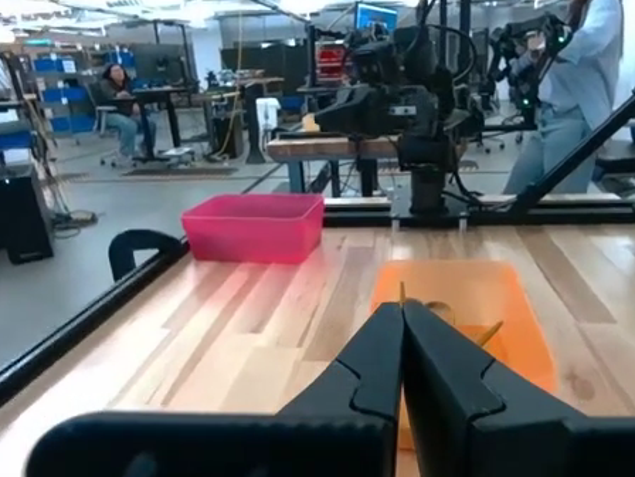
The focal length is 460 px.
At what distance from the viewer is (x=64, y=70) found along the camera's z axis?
4.776 metres

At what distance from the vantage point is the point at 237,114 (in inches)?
198.51

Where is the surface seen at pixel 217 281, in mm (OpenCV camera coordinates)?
(-126, 55, 603)

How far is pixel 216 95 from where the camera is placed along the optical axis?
4851 millimetres

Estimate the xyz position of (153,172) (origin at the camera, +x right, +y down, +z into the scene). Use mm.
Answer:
(-1779, -724, 5247)

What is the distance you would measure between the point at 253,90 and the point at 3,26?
2244 mm

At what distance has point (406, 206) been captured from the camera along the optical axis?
77.2 cm

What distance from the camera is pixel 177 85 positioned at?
4979 mm

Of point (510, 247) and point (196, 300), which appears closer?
point (196, 300)

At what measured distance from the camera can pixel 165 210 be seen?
383.9 cm

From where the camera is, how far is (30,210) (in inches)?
126.93

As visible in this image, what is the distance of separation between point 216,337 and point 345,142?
4.769 ft

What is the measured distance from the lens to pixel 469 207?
73.5cm

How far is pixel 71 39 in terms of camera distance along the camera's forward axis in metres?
4.666

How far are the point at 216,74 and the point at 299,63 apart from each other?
0.928 meters

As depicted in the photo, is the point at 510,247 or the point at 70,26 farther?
the point at 70,26

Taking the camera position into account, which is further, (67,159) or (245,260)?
(67,159)

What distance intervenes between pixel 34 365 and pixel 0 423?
0.065 meters

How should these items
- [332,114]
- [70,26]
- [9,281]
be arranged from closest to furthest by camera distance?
[332,114], [9,281], [70,26]

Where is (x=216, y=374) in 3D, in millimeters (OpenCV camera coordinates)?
(-88, 120, 415)

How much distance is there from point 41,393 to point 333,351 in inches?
9.96

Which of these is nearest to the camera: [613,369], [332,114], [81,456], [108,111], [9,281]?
[81,456]

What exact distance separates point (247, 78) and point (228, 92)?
241 millimetres
